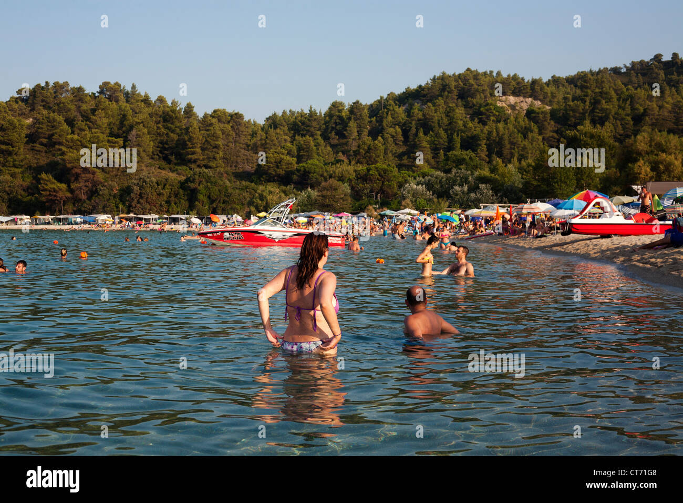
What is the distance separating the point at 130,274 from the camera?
66.9 feet

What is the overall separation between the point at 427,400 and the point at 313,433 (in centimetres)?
149

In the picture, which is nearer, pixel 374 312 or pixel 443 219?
pixel 374 312

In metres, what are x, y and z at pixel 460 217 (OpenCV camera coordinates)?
(13.12, -3.79, 64.19)

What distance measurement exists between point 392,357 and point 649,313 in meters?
6.37

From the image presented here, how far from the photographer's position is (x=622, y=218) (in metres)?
28.4

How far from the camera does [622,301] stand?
42.8ft

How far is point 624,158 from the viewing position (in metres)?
72.2

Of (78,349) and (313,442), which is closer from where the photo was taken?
(313,442)

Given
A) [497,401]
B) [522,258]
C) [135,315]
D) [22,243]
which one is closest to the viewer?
[497,401]

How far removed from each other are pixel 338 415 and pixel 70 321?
7.34 m

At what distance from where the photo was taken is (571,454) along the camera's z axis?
176 inches

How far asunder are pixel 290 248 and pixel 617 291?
26.4 meters

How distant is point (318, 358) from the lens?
7324 mm

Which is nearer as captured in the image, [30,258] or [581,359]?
[581,359]

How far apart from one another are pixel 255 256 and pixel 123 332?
20.3m

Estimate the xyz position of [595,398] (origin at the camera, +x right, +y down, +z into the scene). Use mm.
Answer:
(2604, 1500, 5969)

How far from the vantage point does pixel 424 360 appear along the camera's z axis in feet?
25.3

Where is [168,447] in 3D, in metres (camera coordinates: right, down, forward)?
(-1.38, 1.56, 4.65)

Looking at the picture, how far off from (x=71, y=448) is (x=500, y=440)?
3.43m

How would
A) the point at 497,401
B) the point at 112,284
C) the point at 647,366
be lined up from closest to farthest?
the point at 497,401 < the point at 647,366 < the point at 112,284

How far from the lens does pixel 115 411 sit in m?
5.57

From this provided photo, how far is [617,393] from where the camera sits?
612 centimetres
